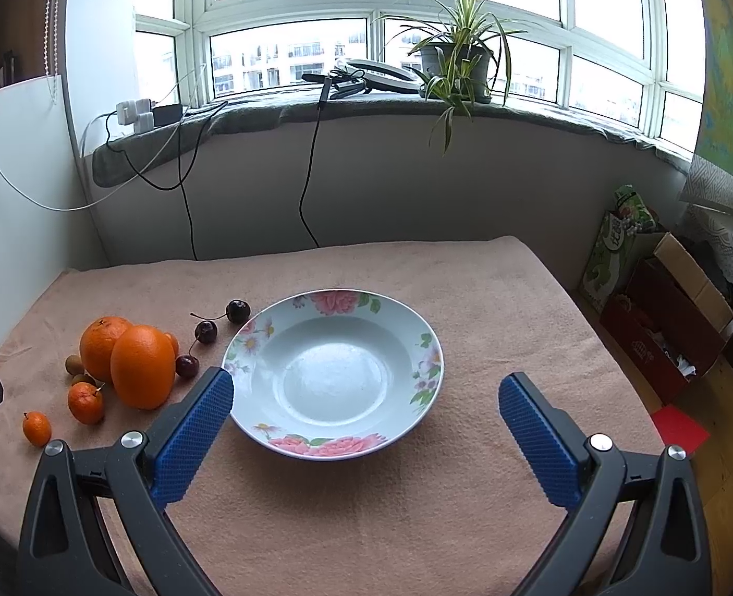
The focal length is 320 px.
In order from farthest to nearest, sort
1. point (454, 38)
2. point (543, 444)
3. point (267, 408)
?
1. point (454, 38)
2. point (267, 408)
3. point (543, 444)

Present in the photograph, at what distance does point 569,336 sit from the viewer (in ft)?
0.977

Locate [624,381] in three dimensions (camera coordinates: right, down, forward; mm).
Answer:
(260, 88, 238)

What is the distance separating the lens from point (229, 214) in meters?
0.530

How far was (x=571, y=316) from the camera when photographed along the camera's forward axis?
320mm

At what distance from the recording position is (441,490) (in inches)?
7.48

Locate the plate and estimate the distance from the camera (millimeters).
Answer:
[415,338], 276 millimeters

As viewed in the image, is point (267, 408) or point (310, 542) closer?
point (310, 542)

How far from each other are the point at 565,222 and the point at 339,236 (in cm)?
51.9

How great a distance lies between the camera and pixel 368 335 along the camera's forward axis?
30.1cm

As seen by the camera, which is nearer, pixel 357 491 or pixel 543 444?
pixel 543 444

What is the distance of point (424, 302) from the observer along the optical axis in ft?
1.157

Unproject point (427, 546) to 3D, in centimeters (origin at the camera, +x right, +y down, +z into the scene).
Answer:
(3.9, 16.1, 15.8)

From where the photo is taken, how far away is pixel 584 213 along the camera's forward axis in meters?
0.615

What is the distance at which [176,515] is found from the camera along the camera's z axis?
162 millimetres

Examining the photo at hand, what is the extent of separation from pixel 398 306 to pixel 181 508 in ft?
0.851

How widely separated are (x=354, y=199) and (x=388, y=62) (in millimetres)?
910

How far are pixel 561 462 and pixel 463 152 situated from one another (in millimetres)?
554
